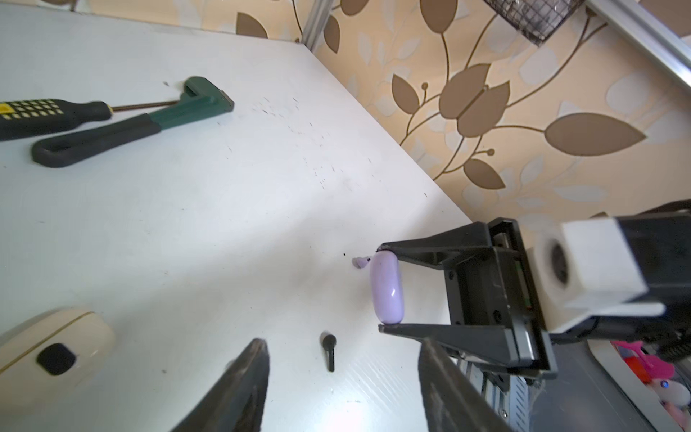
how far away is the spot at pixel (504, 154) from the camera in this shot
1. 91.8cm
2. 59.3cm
2
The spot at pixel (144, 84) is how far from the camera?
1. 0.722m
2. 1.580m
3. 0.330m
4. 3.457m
3
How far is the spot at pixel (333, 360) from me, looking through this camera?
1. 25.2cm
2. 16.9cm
1
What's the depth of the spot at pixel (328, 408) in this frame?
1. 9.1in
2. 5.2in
1
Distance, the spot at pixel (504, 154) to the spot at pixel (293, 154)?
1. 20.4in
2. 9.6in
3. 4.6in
1
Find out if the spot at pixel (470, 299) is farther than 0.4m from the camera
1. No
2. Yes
1
